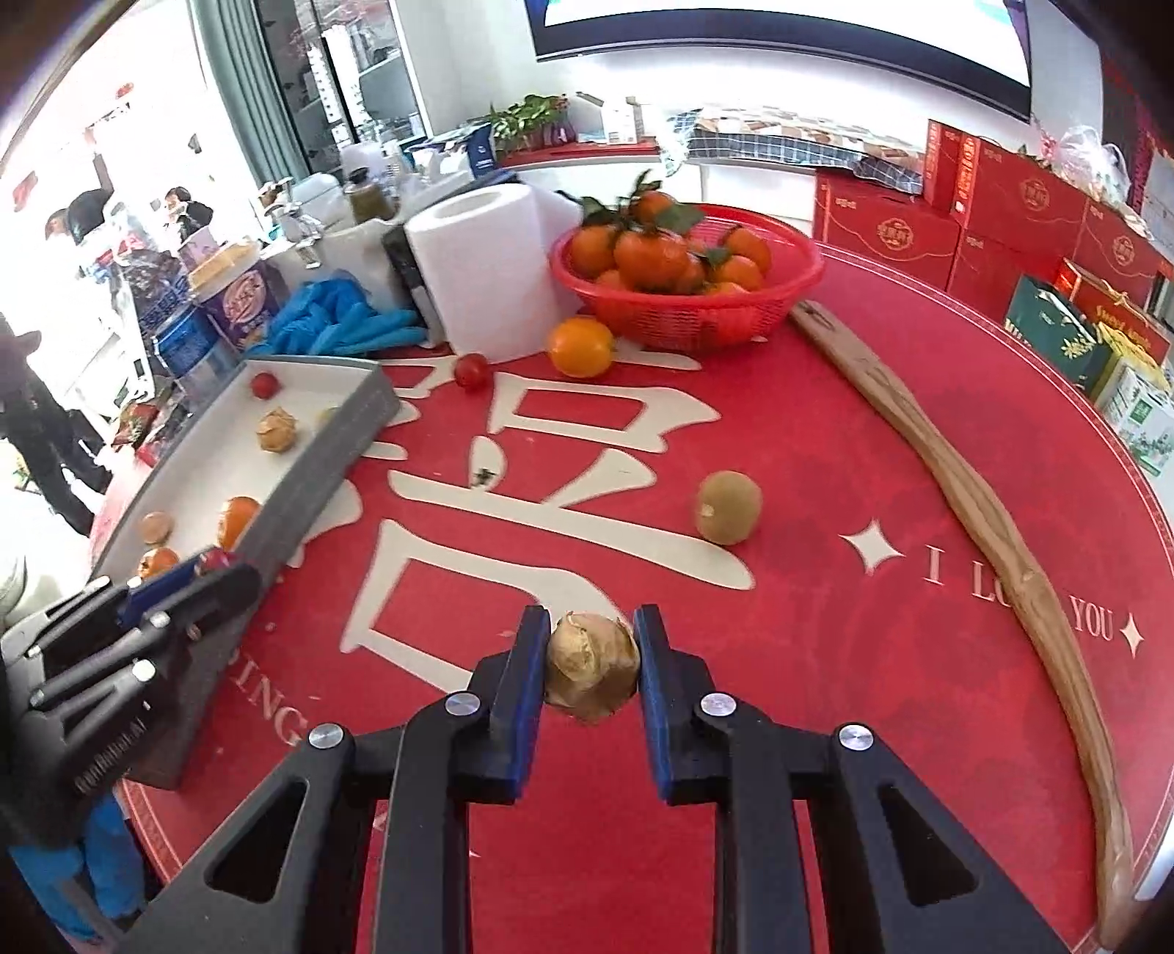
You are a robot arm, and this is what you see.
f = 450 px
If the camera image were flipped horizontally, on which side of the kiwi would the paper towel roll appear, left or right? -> Right.
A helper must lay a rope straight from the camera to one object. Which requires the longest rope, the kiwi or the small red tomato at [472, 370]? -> The small red tomato.
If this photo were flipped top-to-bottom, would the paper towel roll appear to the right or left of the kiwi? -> Left.
